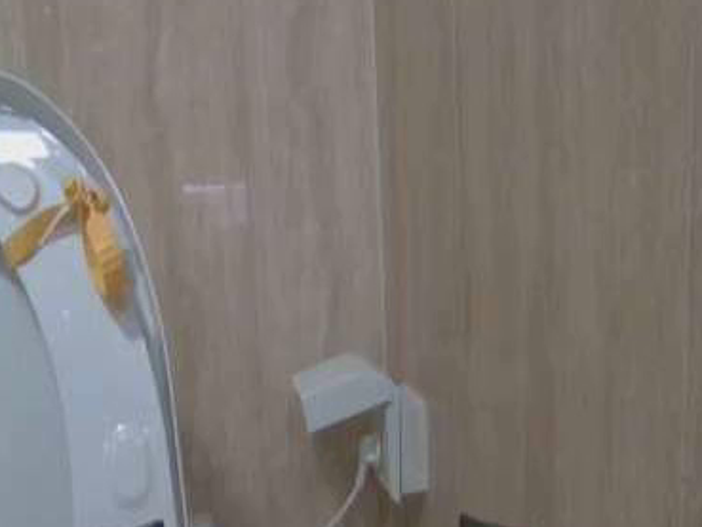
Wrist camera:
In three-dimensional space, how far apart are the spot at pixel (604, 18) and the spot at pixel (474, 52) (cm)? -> 16.3 cm.
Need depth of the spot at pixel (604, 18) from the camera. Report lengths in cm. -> 43.2 cm.
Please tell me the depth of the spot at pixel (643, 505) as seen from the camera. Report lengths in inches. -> 15.8 in.
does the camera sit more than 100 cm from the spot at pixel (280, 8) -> No.
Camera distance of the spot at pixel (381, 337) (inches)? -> 33.2 in.
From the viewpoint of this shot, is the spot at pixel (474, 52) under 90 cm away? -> Yes.
